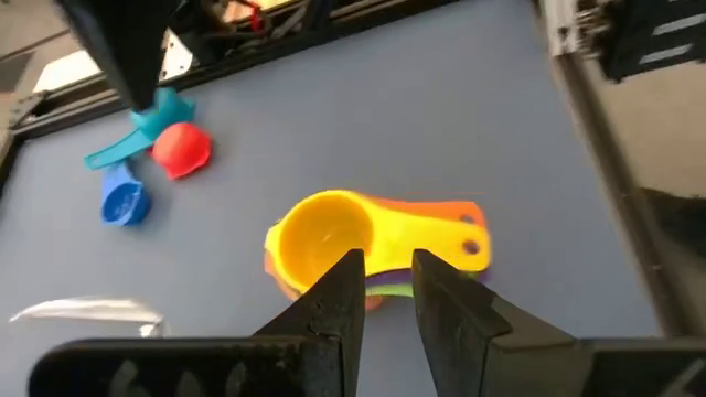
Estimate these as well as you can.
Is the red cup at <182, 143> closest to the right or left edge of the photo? Left.
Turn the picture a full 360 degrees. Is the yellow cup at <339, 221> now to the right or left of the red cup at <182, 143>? Right.
